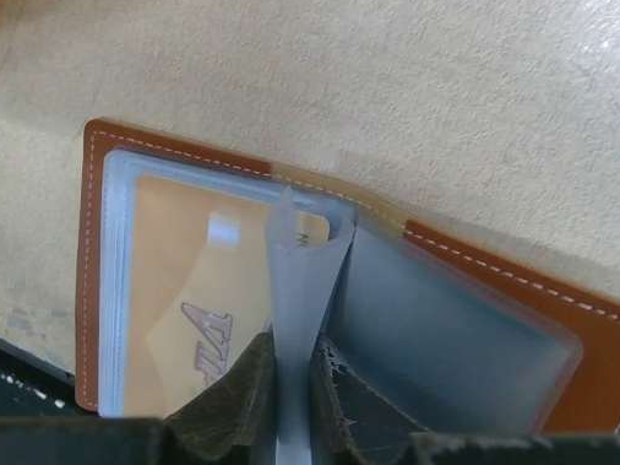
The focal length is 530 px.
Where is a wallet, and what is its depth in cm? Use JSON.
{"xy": [498, 350], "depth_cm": 12.7}
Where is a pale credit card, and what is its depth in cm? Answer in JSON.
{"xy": [197, 292], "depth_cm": 15.2}
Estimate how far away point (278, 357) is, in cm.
13.2
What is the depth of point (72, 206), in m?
0.172
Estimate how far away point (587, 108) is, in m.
0.116
